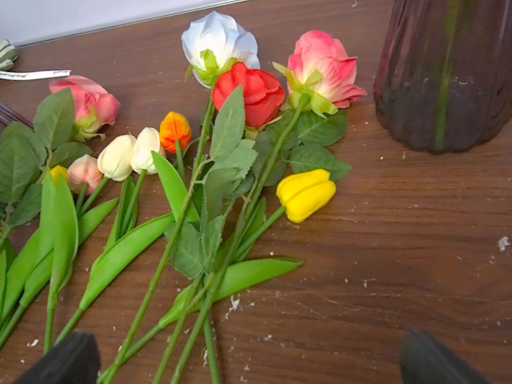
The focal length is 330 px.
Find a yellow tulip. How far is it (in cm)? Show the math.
Pixel: (306, 190)
Opposite edges: (282, 205), (330, 180)
Size in the image = sqrt((330 - 282)^2 + (205 - 180)^2) = 54 px
True size: about 4.2 cm
Distance = focal length * true size / size in the image = 330 * 4.2 / 54 = 25.7 cm
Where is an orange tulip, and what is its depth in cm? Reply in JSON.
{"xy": [175, 126], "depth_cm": 34.2}
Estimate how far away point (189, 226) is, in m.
0.277
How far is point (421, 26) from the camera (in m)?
0.210
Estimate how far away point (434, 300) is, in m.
0.215
